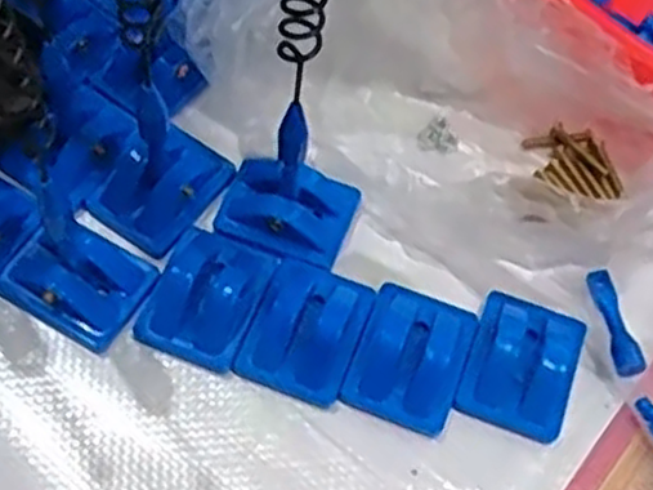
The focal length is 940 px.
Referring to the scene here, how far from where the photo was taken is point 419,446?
0.29 metres

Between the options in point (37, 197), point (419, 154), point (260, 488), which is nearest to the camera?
point (260, 488)

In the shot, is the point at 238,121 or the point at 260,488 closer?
the point at 260,488

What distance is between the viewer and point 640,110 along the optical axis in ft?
1.08

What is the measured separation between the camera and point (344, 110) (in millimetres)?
354

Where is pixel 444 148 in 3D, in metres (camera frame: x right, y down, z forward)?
(0.044, -0.036, 0.350)

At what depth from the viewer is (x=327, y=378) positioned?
29.7cm

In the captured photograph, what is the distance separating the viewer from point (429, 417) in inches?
11.68

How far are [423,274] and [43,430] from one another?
135 millimetres

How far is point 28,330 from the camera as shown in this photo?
0.989ft

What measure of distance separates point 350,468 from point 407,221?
0.286 ft

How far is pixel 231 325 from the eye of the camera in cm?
29.9

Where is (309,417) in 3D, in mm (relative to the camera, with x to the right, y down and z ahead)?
(-5, 54, 296)

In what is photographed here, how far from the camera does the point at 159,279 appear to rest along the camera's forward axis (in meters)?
0.31

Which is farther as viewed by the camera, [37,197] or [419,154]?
[419,154]

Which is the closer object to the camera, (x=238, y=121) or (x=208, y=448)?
(x=208, y=448)

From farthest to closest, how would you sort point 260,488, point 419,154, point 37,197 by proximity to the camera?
point 419,154 → point 37,197 → point 260,488

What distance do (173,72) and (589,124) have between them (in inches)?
6.15

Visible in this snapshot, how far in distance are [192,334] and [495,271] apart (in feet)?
0.34

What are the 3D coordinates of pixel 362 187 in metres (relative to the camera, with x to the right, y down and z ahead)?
(0.013, -0.020, 0.331)

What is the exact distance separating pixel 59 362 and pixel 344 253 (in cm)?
10.1

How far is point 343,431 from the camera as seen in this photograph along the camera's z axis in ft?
0.96

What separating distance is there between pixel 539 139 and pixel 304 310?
0.12 metres
